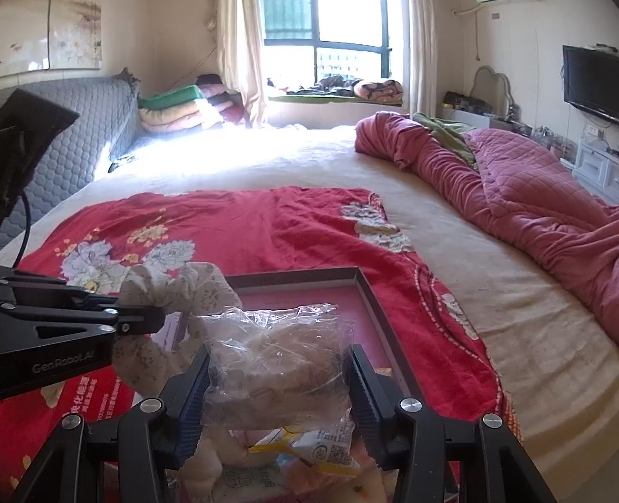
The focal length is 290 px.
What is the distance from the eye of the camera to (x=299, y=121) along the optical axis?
106.87 inches

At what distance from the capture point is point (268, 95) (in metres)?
2.588

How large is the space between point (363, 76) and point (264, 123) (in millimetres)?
1726

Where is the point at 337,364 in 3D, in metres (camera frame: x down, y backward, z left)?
(0.043, -0.104, -0.011)

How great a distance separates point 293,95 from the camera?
263.7 cm

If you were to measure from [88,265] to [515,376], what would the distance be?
72.8cm

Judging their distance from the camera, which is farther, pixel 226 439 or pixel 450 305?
pixel 450 305

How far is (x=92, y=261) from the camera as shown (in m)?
0.456

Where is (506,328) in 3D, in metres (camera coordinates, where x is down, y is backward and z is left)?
(0.098, -0.313, -0.274)

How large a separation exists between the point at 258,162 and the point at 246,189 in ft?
1.021

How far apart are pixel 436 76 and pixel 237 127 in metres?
2.110

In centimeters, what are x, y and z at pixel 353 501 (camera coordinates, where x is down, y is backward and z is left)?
(16.4, -13.4, -3.4)

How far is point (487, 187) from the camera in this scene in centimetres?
59.5

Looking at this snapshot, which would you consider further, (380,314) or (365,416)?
(380,314)

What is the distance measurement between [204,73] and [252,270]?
2706 mm

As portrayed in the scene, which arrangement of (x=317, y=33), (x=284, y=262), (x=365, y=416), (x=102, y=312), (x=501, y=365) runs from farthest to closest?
(x=317, y=33) → (x=284, y=262) → (x=501, y=365) → (x=102, y=312) → (x=365, y=416)

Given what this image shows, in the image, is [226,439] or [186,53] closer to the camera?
[226,439]

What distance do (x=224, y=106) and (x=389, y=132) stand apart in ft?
5.700

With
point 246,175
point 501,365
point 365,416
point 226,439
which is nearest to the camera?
point 365,416

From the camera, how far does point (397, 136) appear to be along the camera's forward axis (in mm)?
913

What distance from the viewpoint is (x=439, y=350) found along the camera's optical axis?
0.938ft

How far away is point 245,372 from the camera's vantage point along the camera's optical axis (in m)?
0.093

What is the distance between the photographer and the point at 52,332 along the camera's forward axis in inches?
3.04
